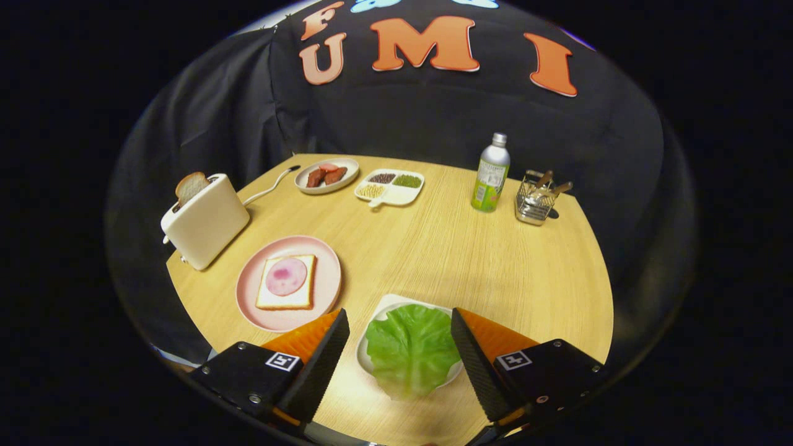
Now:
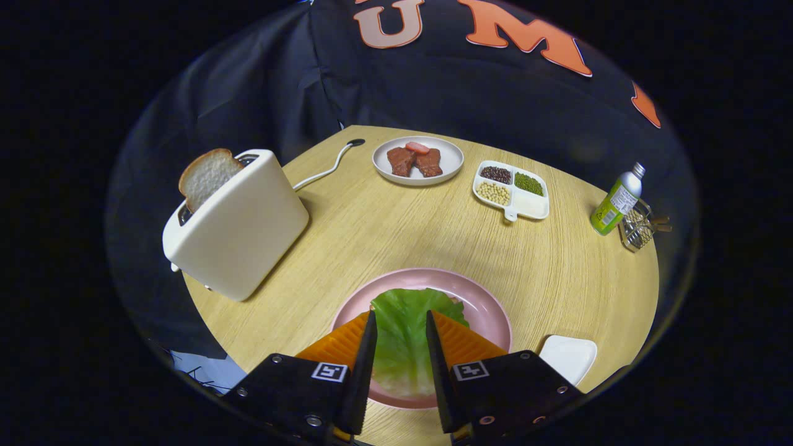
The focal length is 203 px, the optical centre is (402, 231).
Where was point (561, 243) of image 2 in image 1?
[424, 220]
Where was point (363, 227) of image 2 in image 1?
[279, 222]
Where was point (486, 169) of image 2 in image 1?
[375, 176]
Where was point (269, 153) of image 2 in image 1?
[224, 176]
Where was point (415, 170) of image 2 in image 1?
[323, 183]
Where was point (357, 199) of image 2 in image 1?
[281, 206]
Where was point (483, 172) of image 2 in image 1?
[372, 178]
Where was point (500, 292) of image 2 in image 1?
[352, 255]
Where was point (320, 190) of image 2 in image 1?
[261, 202]
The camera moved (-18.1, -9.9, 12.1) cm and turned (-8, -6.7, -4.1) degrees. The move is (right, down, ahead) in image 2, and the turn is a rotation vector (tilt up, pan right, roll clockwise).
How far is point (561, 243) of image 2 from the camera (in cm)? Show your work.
Match in image 1: (424, 220)
Lens distortion: too large to triangulate
Depth by eye ≈ 27.3 cm
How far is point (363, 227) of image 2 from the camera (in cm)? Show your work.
Match in image 1: (279, 222)
Lens distortion: too large to triangulate
Depth by eye ≈ 34.0 cm
